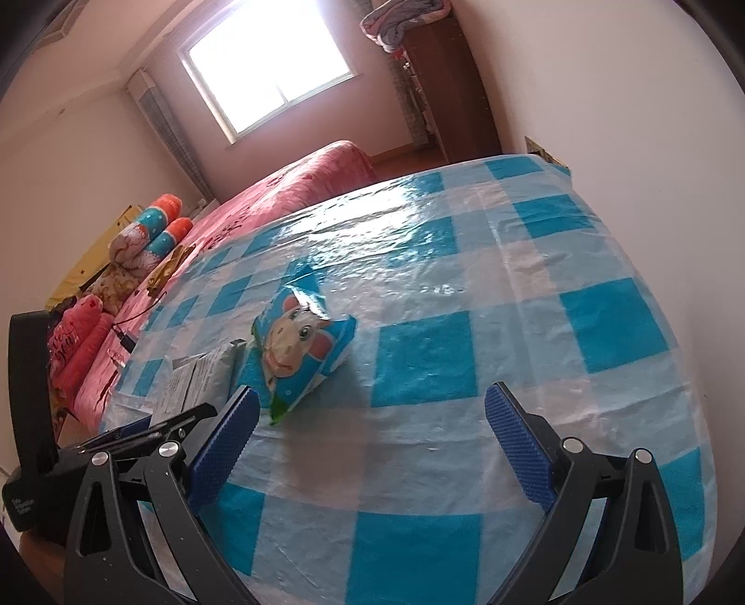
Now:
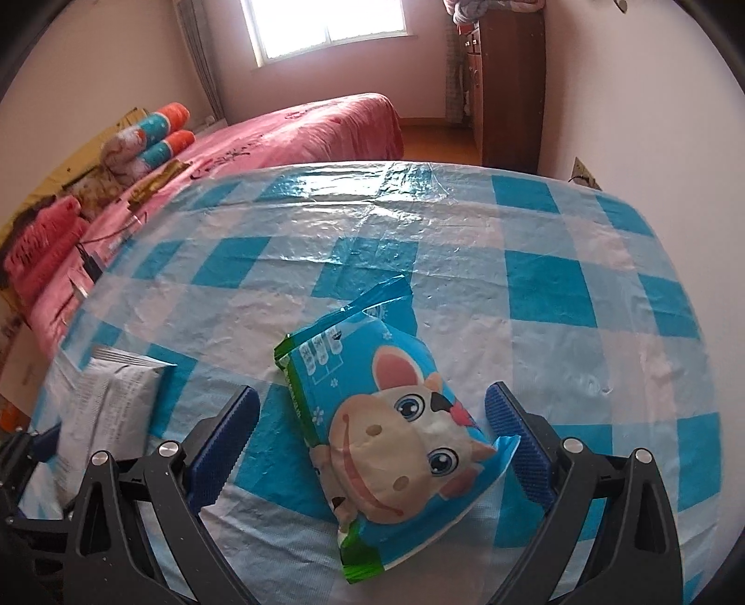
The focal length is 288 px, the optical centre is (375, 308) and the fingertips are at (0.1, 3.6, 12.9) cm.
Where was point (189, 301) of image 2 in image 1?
[206, 326]
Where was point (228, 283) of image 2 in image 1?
[229, 307]
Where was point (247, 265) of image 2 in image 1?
[239, 294]
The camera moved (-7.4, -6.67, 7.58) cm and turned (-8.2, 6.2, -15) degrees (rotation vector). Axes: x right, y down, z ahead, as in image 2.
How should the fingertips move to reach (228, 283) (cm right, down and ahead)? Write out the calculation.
In image 1: (229, 307)
Lens distortion: large, but it has little effect on this depth
With the camera's turn undone = (229, 307) rotated by (8.2, -6.2, 15) degrees = (195, 219)
Disparity in y = 219 - 283 = -64 px
Pixels from centre = 219 - 308 = -89 px
Depth = (focal length * move down - pixels from centre * move ahead) / disparity = (288 * (-6.67) - (-89) * 7.58) / (-64) = (-1920.96 - (-674.62)) / (-64) = -1246.34 / (-64) = 19.5 cm
Right of the camera ≈ -11.0 cm
Down from the camera ≈ -1.8 cm
Offset = (right, down, depth) - fingertips = (-11.0, -1.8, 19.5) - (0.1, 3.6, 12.9) = (-11.1, -5.4, 6.6) cm
Between the fingers? no
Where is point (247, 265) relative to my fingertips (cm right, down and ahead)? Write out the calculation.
In image 1: (239, 294)
Lens distortion: small
With the camera's turn undone = (239, 294) rotated by (8.2, -6.2, 15) degrees = (209, 208)
Disparity in y = 208 - 265 = -57 px
Pixels from centre = 208 - 308 = -100 px
Depth = (focal length * move down - pixels from centre * move ahead) / disparity = (288 * (-6.67) - (-100) * 7.58) / (-57) = (-1920.96 - (-758)) / (-57) = -1162.96 / (-57) = 20.4 cm
Right of the camera ≈ -9.9 cm
Down from the camera ≈ -3.3 cm
Offset = (right, down, depth) - fingertips = (-9.9, -3.3, 20.4) - (0.1, 3.6, 12.9) = (-10.0, -6.9, 7.5) cm
Between the fingers? no
